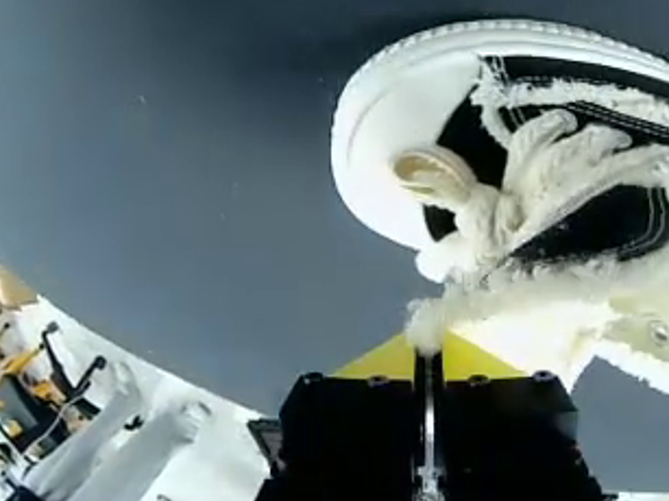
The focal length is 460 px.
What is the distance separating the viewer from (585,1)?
0.15 meters

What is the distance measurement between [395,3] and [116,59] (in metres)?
0.18

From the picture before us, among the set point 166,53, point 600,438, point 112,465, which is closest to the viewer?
point 166,53

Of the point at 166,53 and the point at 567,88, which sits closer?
the point at 567,88

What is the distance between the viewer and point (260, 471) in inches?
79.27

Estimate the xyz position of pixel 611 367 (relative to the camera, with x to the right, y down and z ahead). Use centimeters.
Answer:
(15.7, 7.6, 23.1)

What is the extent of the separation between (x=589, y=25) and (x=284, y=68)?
5.68 inches

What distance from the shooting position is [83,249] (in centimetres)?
34.5

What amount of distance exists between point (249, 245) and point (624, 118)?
0.21m

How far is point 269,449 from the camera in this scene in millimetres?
1127

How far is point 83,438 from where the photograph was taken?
1.64 m

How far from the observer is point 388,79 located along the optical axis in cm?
16.1

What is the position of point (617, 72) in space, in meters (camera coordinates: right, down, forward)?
(0.112, -0.069, 0.148)

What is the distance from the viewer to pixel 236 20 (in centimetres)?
20.9

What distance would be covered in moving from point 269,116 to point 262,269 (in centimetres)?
9.3

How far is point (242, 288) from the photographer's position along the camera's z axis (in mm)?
291

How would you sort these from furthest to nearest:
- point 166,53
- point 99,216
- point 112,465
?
point 112,465
point 99,216
point 166,53

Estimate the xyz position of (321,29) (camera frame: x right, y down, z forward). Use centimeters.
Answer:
(-0.9, -10.1, 19.7)

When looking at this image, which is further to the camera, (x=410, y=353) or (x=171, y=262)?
(x=171, y=262)

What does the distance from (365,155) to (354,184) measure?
1.4 cm

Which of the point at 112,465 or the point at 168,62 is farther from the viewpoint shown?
the point at 112,465

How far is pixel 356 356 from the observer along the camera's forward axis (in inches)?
11.23
